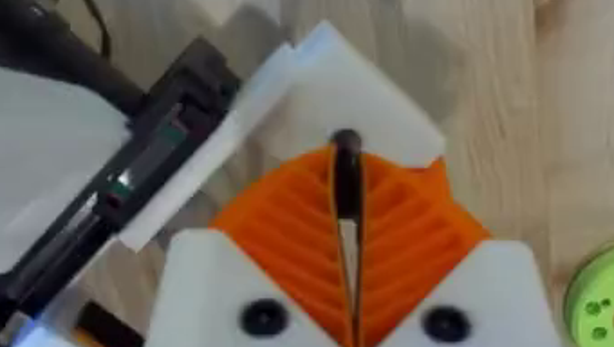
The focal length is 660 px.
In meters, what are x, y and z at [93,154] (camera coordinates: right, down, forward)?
(-0.057, -0.005, 0.182)

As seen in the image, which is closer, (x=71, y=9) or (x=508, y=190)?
(x=71, y=9)

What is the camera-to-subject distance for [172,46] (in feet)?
1.219

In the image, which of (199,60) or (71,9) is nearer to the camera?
(199,60)

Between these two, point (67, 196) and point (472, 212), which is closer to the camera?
point (67, 196)

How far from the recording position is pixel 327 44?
0.194 meters

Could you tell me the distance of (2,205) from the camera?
166 mm

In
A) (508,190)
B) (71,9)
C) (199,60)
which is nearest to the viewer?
(199,60)

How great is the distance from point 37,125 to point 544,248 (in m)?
0.337

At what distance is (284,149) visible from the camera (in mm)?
204

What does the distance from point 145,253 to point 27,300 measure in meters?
0.209

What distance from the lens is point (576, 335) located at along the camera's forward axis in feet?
1.352

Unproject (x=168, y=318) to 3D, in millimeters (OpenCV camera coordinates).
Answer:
(-26, 27, 127)

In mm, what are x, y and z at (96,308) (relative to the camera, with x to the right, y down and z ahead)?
(-76, 49, 246)

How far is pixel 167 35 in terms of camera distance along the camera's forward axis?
1.212 ft

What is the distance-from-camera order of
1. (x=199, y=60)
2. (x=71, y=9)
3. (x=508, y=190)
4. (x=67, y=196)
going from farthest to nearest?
1. (x=508, y=190)
2. (x=71, y=9)
3. (x=199, y=60)
4. (x=67, y=196)

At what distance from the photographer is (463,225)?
150 millimetres

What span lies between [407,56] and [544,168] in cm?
11.0

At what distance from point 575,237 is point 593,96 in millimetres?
91

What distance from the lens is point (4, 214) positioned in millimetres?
169

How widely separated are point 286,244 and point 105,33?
26.2cm

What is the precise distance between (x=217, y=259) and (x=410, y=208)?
0.157 ft

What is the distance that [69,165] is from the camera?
0.579 ft
